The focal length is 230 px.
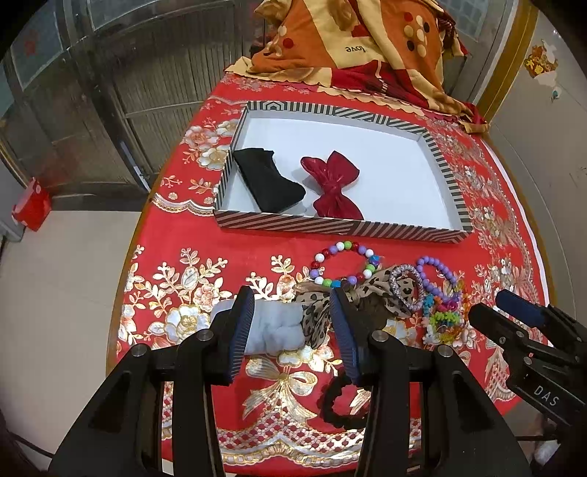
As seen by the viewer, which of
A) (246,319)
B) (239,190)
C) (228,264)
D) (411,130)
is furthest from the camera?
(411,130)

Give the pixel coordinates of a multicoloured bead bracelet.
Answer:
[343,264]

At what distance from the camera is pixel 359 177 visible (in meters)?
0.298

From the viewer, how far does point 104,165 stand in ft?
3.130

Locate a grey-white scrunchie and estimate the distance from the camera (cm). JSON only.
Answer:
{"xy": [277, 328], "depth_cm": 17.5}

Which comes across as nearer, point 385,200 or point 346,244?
point 346,244

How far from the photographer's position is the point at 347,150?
0.322 m

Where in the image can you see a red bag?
(31, 207)

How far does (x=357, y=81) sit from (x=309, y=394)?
0.599 meters

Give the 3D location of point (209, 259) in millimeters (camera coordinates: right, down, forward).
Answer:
(-87, 22, 233)

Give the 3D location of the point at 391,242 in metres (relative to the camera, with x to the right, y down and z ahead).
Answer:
(0.123, 0.003, 0.257)

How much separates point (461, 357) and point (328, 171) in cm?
29.3

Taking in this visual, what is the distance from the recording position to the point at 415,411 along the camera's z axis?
0.165m

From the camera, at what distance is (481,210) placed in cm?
30.3

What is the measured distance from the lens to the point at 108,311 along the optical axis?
897 mm

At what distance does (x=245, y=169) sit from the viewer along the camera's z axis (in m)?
0.251

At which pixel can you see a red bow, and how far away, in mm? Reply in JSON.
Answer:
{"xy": [334, 185], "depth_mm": 261}

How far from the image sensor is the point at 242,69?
1.475ft

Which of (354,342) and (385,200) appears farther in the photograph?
(385,200)

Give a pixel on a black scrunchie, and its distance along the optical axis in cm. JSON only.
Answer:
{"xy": [343, 402], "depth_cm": 17.4}

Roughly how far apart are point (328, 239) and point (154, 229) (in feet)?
0.676

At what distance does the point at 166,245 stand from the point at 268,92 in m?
0.375

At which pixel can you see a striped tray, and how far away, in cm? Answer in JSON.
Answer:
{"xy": [341, 228], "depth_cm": 23.9}
